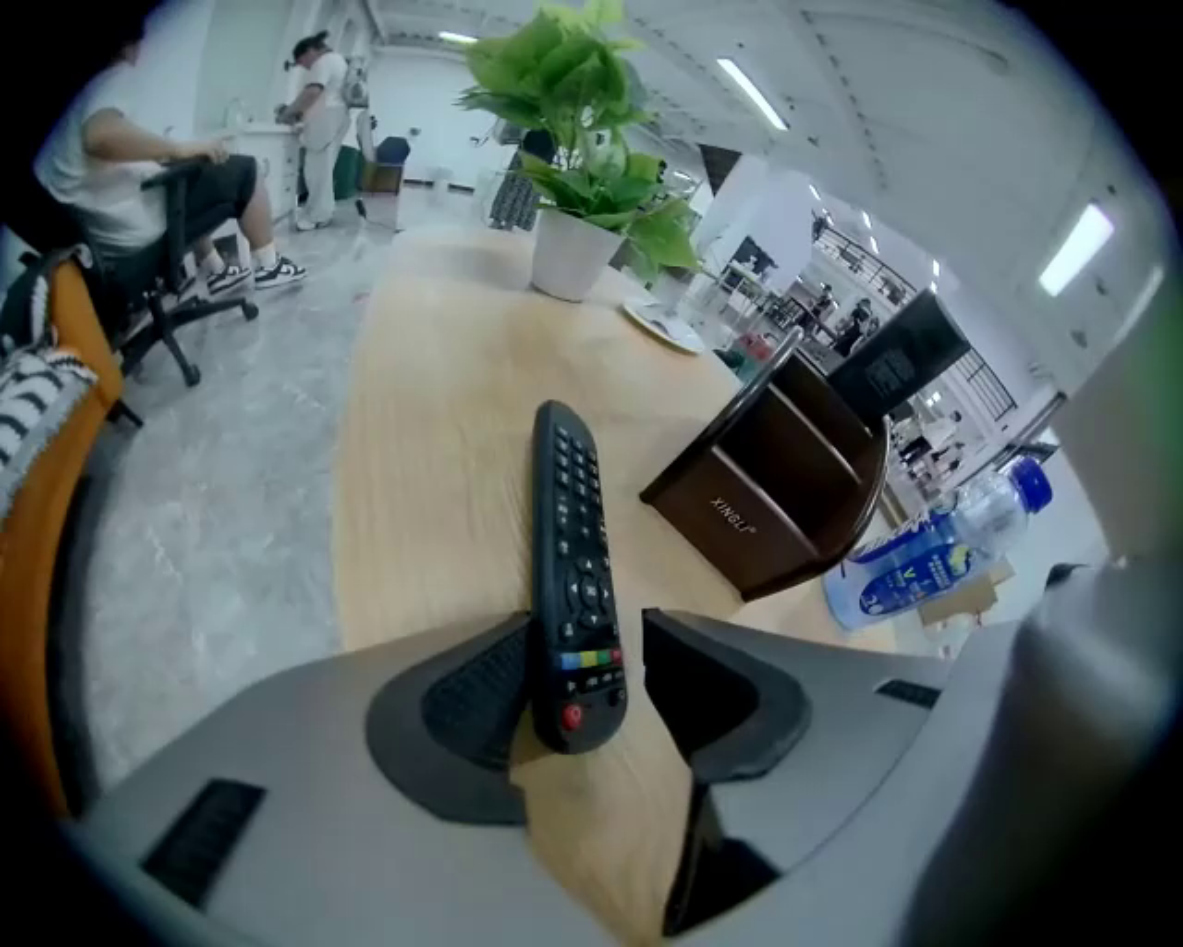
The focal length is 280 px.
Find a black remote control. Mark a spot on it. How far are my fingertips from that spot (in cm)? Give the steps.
Where the fingertips would meet: at (607, 606), depth ~ 11.0 cm
Black remote control: at (577, 663), depth ~ 8.3 cm
Forward = object depth - fingertip depth = 8.3 - 11.0 = -2.7 cm
Right of the fingertips ~ -1.1 cm
Down from the fingertips ~ 0.8 cm
Distance = sqrt(forward**2 + right**2 + down**2) = sqrt((-2.7)**2 + (-1.1)**2 + 0.8**2) = 3.0 cm
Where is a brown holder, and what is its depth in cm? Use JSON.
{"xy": [782, 444], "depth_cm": 14.9}
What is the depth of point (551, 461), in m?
0.117
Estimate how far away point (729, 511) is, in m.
0.144
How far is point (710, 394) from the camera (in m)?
0.324
